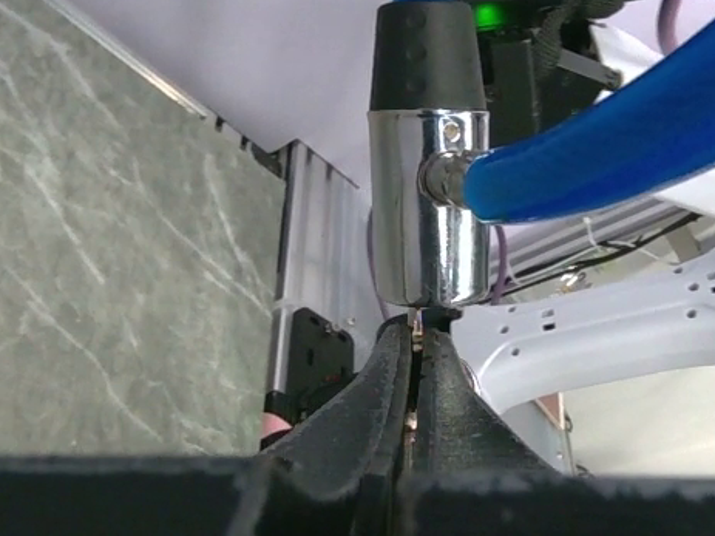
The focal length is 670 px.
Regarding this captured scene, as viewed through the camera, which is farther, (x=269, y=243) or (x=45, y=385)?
(x=269, y=243)

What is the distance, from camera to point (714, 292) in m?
0.371

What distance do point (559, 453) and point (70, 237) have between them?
2.344 feet

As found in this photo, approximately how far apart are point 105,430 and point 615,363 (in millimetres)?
303

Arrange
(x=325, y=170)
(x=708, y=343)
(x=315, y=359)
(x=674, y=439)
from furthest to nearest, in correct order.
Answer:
(x=674, y=439) > (x=325, y=170) > (x=315, y=359) > (x=708, y=343)

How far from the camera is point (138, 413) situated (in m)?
0.424

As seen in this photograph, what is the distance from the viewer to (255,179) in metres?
0.607

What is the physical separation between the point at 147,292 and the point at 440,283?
1.233ft

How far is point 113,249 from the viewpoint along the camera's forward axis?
460 mm

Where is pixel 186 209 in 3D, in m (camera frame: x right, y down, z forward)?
(-0.127, -0.044, 0.527)

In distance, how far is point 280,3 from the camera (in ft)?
1.836

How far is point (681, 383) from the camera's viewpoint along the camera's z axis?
1.846 meters

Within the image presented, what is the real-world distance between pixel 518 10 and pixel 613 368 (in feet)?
0.796

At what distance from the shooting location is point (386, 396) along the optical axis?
10.1 cm

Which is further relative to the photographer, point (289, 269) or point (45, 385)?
point (289, 269)

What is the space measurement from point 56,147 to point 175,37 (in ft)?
0.573

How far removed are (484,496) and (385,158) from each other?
0.320 feet

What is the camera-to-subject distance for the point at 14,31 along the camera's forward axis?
468 mm

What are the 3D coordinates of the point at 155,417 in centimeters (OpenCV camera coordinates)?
(-12.2, 9.2, 43.2)

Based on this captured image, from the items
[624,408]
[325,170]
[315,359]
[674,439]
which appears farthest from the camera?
[674,439]

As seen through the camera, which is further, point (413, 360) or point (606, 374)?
point (606, 374)

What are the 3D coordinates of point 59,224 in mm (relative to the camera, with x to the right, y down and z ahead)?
(-179, -27, 434)

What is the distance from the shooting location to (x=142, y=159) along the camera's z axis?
1.676 feet
